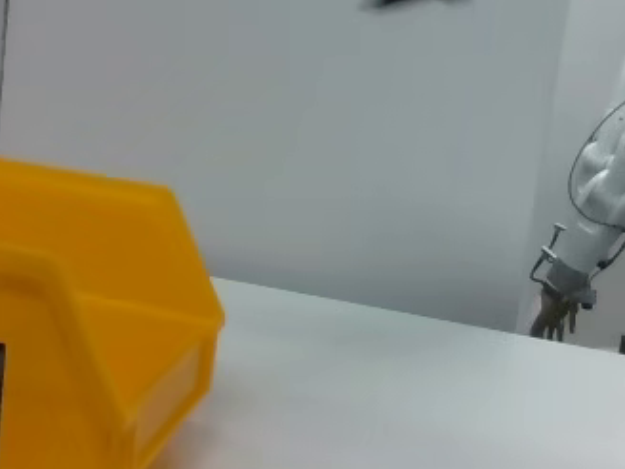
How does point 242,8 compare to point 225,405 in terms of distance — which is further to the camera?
point 242,8

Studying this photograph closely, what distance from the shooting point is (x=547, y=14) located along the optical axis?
81.9 centimetres

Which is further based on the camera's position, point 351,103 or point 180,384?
point 351,103

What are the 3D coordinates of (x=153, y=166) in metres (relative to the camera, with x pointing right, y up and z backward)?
(-0.120, 0.051, -0.869)

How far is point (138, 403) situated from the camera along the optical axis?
1.533 ft

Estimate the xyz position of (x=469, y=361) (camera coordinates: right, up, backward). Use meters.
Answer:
(0.098, -0.079, -0.749)

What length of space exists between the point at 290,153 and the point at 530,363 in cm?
22.9

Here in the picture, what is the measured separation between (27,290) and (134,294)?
13.4 cm

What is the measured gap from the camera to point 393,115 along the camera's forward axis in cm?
84.5

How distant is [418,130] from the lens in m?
0.85

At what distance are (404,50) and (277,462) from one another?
364mm

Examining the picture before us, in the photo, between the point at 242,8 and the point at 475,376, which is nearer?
the point at 475,376

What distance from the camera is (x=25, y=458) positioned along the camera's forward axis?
0.47 meters

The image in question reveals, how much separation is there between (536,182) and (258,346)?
0.834 ft

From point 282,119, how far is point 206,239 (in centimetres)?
11.0

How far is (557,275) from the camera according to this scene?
6.961ft

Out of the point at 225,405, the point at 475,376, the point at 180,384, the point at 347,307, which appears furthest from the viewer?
the point at 347,307

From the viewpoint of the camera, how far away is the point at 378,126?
848 millimetres

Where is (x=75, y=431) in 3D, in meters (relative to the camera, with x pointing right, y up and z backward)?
(-0.093, -0.078, -0.459)

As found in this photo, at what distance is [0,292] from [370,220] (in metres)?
0.45

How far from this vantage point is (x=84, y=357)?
17.62 inches

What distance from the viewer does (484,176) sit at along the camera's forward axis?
0.85 metres

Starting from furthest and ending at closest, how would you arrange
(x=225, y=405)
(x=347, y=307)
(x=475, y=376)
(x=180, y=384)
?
(x=347, y=307) → (x=475, y=376) → (x=225, y=405) → (x=180, y=384)
